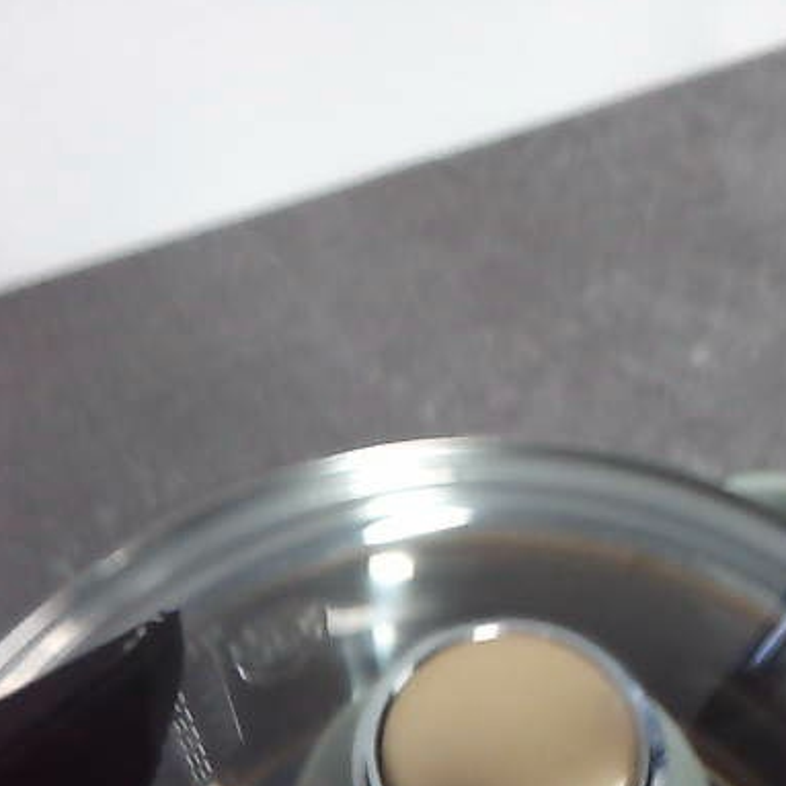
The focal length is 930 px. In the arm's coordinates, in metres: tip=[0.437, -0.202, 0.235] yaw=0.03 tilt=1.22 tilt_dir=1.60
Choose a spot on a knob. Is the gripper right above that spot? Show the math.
Knob: at (516, 768)
Going straight down, the gripper lands at: (507, 764)
Offset right in the image ~ 0.001 m
Offset up in the image ~ 0.000 m
Image right, in the arm's axes = (cos(yaw), sin(yaw)) = (cos(0.03), sin(0.03)) = (1.000, 0.030)
Image up, in the arm's axes = (-sin(yaw), cos(yaw)) = (-0.030, 1.000)
Move = offset right * image right + offset up * image up = 0.001 * (1.000, 0.030) + 0.000 * (-0.030, 1.000) = (0.001, 0.000) m
Goal = tip + move = (0.437, -0.202) + (0.001, 0.000) = (0.438, -0.202) m
Length of the move = sqrt(0.001**2 + 0.000**2) = 0.001 m
Lined up (within 0.02 m)? 0.001 < 0.02, so yes
